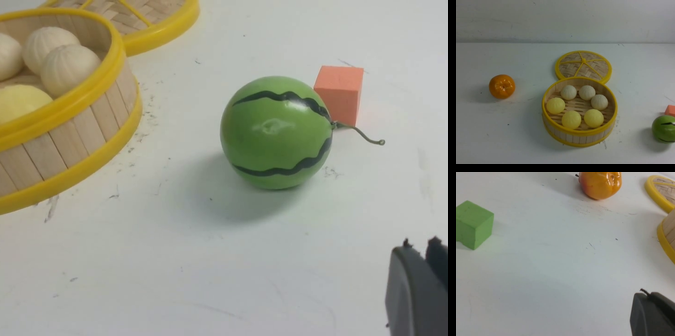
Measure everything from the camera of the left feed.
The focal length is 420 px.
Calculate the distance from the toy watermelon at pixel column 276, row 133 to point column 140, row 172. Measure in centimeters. 13.0cm
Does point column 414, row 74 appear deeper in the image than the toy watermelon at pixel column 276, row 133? Yes
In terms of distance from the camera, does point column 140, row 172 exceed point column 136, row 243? Yes
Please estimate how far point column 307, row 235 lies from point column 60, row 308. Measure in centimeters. 15.5cm
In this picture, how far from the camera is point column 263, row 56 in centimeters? 43.3cm
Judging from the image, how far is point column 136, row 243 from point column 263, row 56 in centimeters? 24.3cm
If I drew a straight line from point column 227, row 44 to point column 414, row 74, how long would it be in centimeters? 19.7cm
